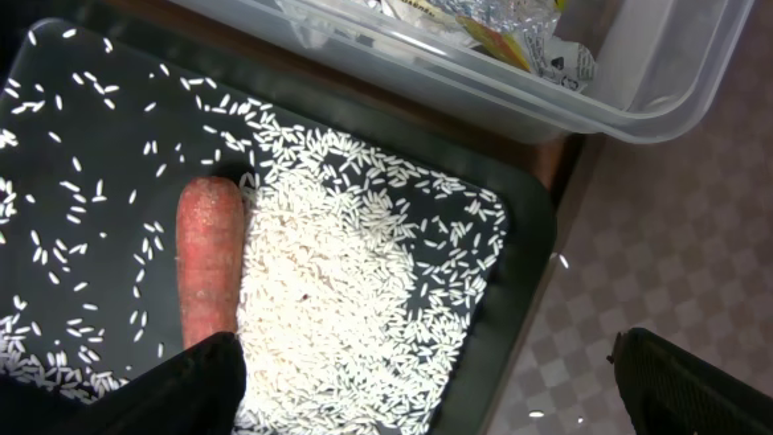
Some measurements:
[request] Does moving the rice rightward, as the camera sees it, eat into the gap between it and the orange carrot?
[reply] no
[request] If you rotated the image a half turn, which side of the printed wrapper would the rice be on, right or left?
[reply] right
[request] If a printed copy of the photo were rotated by 180 degrees once, where would the orange carrot be, left or right?
[reply] right
[request] Seen from the camera, would moving leftward make the gripper's sideways miss of the printed wrapper worse?
[reply] yes
